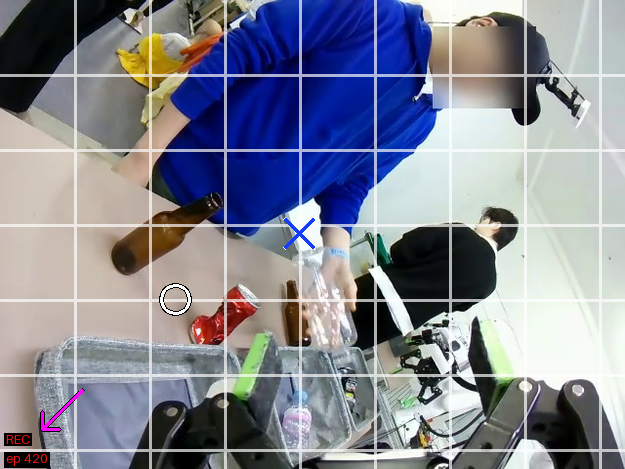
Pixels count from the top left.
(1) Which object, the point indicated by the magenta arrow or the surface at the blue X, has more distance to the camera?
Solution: surface at the blue X
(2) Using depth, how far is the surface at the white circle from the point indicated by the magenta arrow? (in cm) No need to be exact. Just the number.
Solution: 35
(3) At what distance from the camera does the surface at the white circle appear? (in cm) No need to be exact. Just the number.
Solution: 56
